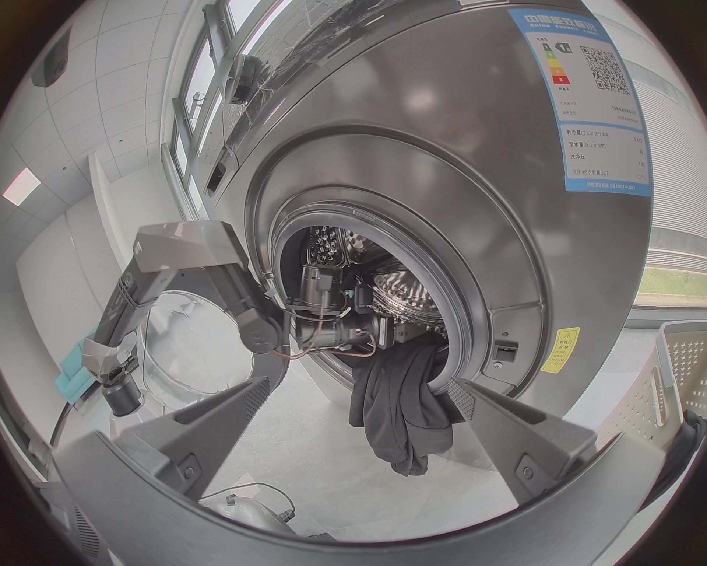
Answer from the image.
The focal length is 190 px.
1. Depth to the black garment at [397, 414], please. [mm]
256
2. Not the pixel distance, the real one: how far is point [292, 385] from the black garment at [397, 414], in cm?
66.2
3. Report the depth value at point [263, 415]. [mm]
654
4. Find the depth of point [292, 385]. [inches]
30.1
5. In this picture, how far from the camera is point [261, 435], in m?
0.565
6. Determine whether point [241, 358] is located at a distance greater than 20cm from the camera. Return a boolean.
true
